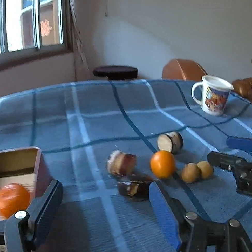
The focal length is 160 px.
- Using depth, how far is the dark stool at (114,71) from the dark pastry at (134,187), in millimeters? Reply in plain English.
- Between the dark stool at (114,71) and the dark pastry at (134,187), the distance is 2033 millimeters.
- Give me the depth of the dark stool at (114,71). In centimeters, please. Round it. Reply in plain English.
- Looking through the camera, the dark stool at (114,71) is about 202 centimeters away.
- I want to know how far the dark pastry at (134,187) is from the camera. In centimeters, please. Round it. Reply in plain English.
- The distance between the lens and the dark pastry at (134,187) is 15 centimeters.
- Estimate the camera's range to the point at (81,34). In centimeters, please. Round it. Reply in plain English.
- The point at (81,34) sits 216 centimeters from the camera.
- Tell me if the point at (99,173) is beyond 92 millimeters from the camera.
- Yes.
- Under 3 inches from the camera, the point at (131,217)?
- No.
